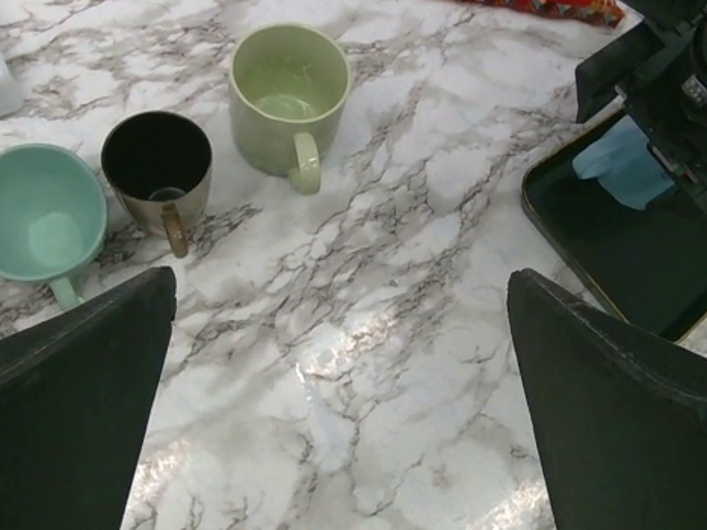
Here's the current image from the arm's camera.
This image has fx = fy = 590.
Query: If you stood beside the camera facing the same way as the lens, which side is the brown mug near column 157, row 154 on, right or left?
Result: Left
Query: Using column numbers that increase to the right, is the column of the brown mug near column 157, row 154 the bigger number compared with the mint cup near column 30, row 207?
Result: Yes
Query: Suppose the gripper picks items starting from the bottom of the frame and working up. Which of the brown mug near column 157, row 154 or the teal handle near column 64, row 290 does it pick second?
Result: The brown mug
